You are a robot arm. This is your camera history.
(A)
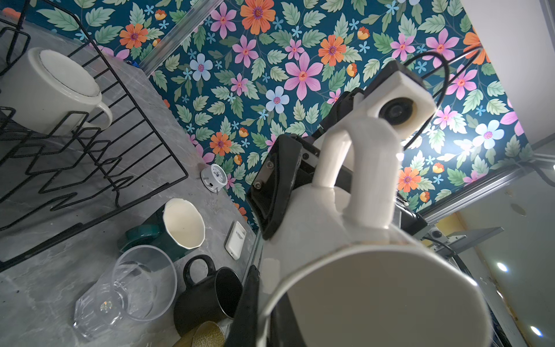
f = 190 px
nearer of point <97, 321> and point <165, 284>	point <97, 321>
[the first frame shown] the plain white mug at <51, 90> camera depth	0.242 meters
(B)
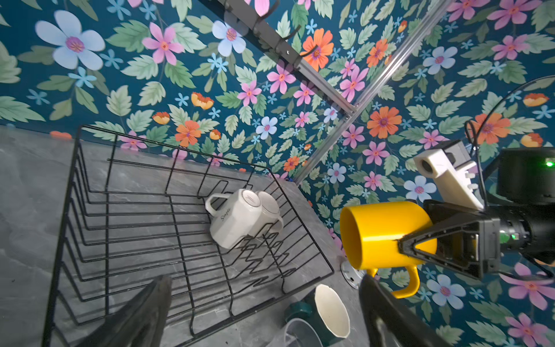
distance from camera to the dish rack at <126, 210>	0.379 meters
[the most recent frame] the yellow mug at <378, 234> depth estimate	0.238 meters
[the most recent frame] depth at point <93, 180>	0.385 meters
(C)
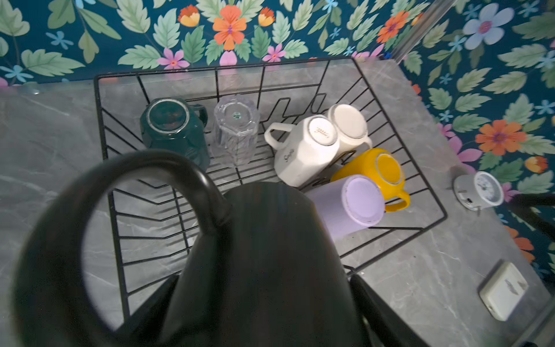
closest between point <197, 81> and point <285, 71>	point <197, 81>
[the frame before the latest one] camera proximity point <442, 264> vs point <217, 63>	point <442, 264>
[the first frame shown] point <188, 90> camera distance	0.743 meters
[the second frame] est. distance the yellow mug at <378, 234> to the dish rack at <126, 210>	0.435 meters
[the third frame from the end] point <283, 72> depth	0.687 meters
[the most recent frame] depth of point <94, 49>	0.348 meters
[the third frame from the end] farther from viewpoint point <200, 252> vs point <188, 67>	point <188, 67>
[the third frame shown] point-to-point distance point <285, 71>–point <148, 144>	0.393 meters
